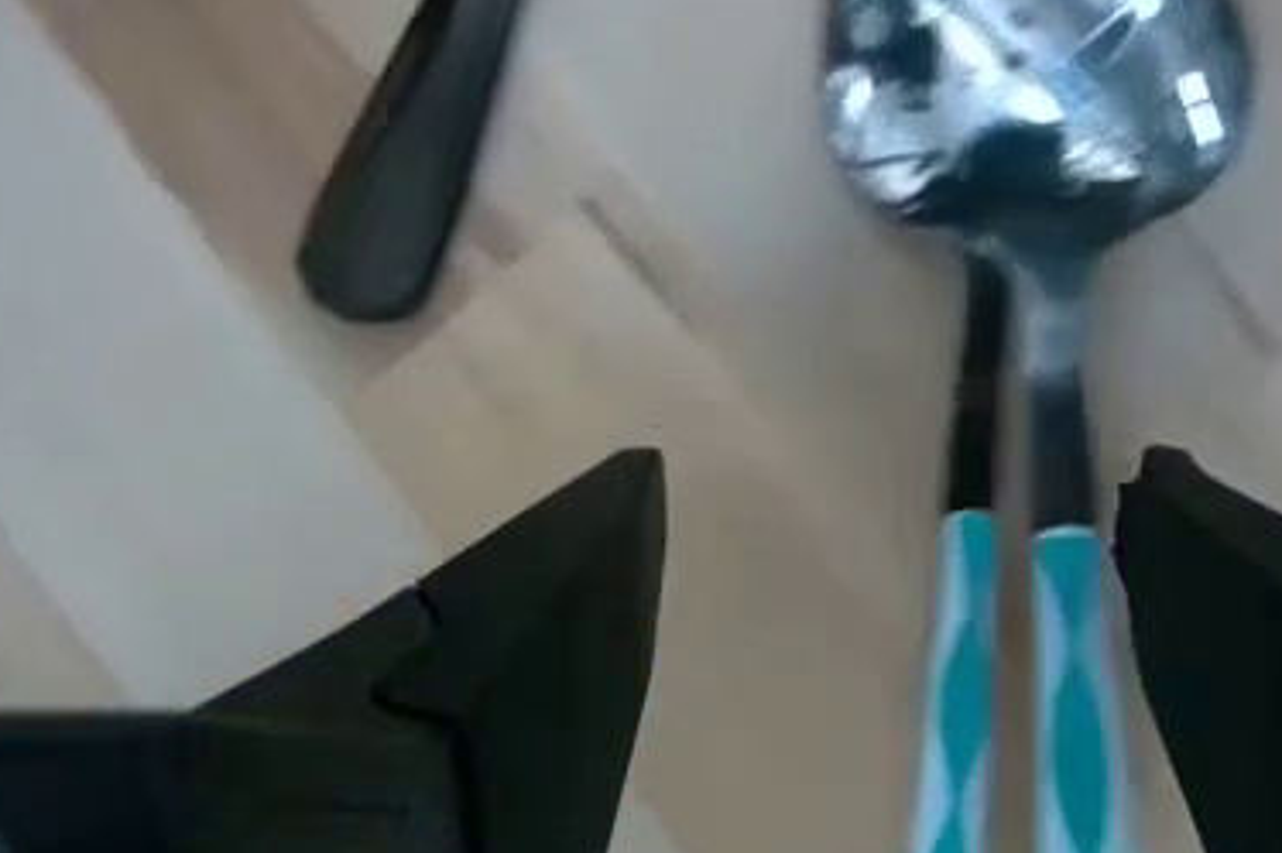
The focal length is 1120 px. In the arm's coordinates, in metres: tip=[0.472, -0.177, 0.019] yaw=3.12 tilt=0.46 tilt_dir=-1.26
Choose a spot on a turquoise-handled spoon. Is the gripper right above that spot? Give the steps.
Turquoise-handled spoon: at (1043, 1)
Where the gripper would land: (903, 488)
Error right in the picture ≈ 0.015 m
Error up in the picture ≈ 0.048 m
Picture right, in the arm's axes = (cos(yaw), sin(yaw)) = (cos(3.12), sin(3.12)) = (-1.000, 0.022)
Picture up, in the arm's axes = (-sin(yaw), cos(yaw)) = (-0.022, -1.000)
Move = error right · picture right + error up · picture up = 0.015 · (-1.000, 0.022) + 0.048 · (-0.022, -1.000) = (-0.016, -0.048) m
New position = tip + move = (0.472, -0.177) + (-0.016, -0.048) = (0.456, -0.225) m
Length of the move = √((-0.016)² + (-0.048)²) = 0.051 m
Lined up (within 0.02 m)? 0.051 ≥ 0.02, so no
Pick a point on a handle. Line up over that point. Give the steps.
Handle: at (1074, 710)
Where the gripper would land: (903, 488)
Error right in the picture ≈ 0.017 m
Error up in the picture ≈ -0.022 m
Picture right, in the arm's axes = (cos(yaw), sin(yaw)) = (cos(3.12), sin(3.12)) = (-1.000, 0.022)
Picture up, in the arm's axes = (-sin(yaw), cos(yaw)) = (-0.022, -1.000)
Move = error right · picture right + error up · picture up = 0.017 · (-1.000, 0.022) + (-0.022) · (-0.022, -1.000) = (-0.017, 0.022) m
New position = tip + move = (0.472, -0.177) + (-0.017, 0.022) = (0.455, -0.155) m
Length of the move = √((-0.017)² + 0.022²) = 0.028 m
Lined up before the move (within 0.02 m)? 0.028 ≥ 0.02, so no
